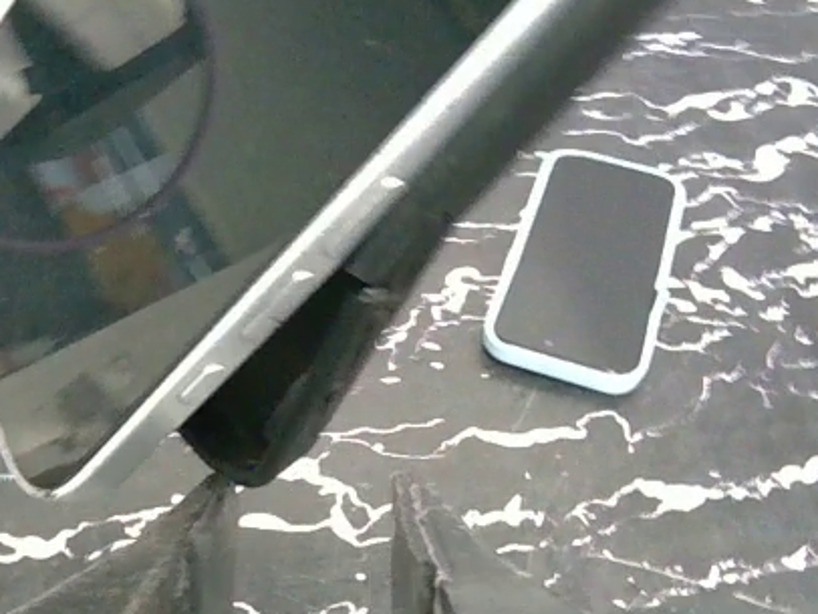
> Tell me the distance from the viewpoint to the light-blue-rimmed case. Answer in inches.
Around 15.6 inches
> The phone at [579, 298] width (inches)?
Around 3.0 inches
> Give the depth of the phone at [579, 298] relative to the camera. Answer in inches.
Around 16.5 inches
